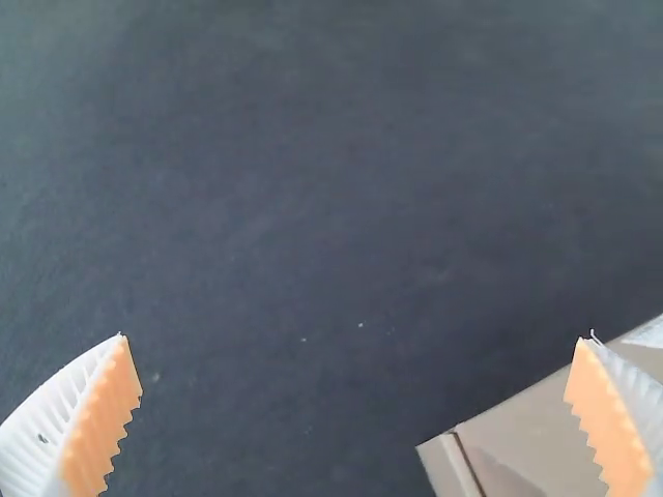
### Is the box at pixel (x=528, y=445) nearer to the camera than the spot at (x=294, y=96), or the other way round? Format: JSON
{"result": "box at pixel (x=528, y=445)"}

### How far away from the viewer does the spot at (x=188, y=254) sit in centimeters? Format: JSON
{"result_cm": 35.8}

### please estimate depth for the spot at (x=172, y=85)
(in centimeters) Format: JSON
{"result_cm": 41.5}

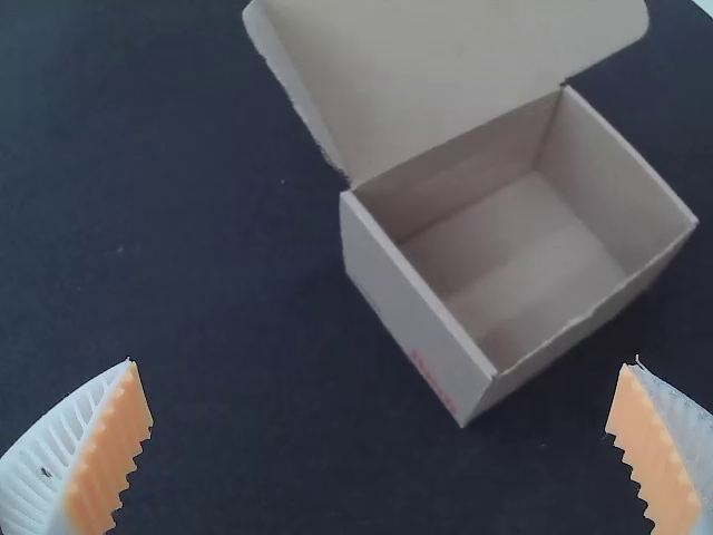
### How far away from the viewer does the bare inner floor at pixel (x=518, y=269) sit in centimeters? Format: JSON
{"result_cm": 40.8}

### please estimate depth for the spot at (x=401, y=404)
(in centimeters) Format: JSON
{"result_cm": 36.2}

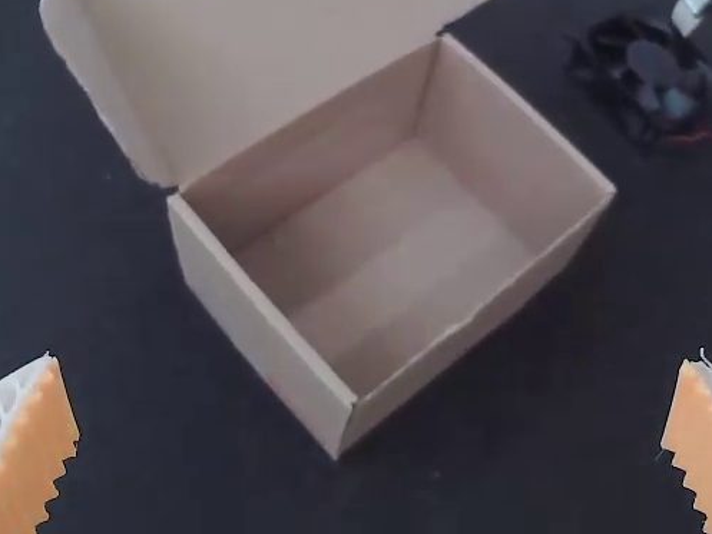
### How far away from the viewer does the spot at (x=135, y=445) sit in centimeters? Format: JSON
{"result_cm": 37.8}

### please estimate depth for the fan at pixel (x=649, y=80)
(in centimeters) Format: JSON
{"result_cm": 49.6}

